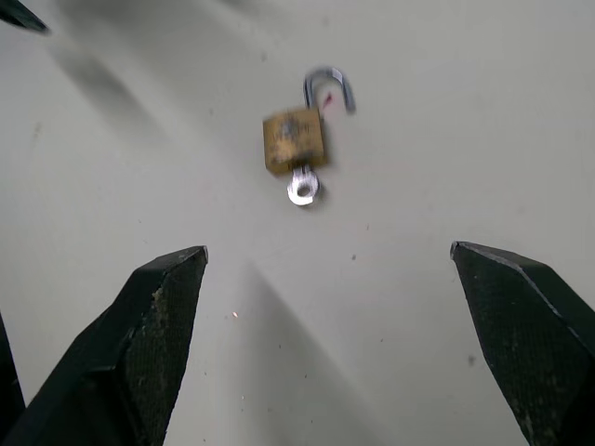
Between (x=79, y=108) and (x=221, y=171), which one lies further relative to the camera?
(x=79, y=108)

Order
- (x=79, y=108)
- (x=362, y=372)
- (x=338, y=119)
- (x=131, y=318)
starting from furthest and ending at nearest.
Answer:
(x=79, y=108) > (x=338, y=119) > (x=362, y=372) > (x=131, y=318)

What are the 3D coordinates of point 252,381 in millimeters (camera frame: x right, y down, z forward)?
(-13, 52, 120)

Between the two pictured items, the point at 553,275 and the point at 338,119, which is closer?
the point at 553,275

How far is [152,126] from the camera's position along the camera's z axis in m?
0.169

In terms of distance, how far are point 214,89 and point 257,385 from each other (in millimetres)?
126

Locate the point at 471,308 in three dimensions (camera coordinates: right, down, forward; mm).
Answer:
(45, 21, 92)

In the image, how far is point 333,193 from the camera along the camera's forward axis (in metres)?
0.135

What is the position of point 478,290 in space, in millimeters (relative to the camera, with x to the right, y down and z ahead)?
(45, 16, 88)

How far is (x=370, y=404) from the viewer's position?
0.108 meters

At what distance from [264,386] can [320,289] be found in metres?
0.036

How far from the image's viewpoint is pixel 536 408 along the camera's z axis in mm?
67

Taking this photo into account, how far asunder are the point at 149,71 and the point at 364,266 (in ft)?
0.474

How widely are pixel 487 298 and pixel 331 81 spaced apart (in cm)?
10.5

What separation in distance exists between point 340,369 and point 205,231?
7.1 centimetres

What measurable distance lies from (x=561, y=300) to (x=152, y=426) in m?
0.077

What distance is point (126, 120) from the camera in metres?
0.175

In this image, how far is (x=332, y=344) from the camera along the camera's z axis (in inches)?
4.63

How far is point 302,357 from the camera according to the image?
11.9cm

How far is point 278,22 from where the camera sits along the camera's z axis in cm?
16.9

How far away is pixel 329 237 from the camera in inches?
5.03

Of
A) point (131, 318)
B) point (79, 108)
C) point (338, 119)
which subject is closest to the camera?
point (131, 318)

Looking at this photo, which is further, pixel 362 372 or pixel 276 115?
pixel 276 115
